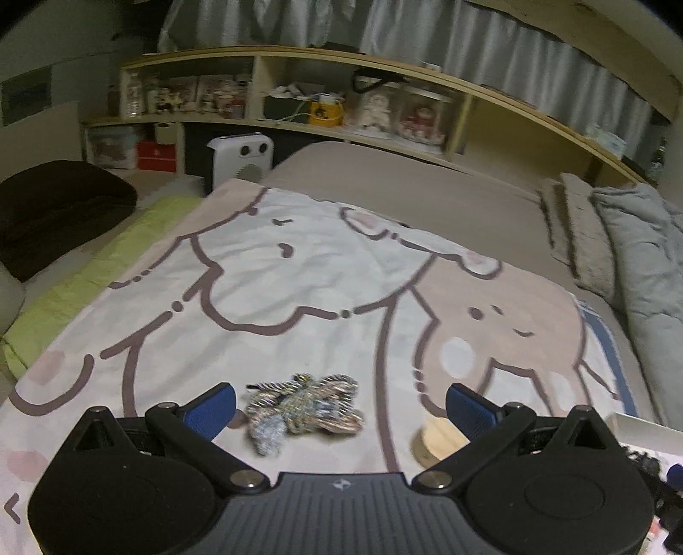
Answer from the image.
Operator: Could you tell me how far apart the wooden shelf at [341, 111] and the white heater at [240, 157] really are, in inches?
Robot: roughly 15.1 inches
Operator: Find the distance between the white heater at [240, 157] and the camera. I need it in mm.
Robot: Maybe 877 millimetres.
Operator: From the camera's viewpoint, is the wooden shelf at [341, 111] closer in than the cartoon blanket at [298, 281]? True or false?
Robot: false
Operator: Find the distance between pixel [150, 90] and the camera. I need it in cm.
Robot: Depth: 95.5 centimetres.
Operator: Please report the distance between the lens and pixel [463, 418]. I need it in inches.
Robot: 4.8 inches.
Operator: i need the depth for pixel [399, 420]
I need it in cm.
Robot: It's roughly 27.8 centimetres from the lens.
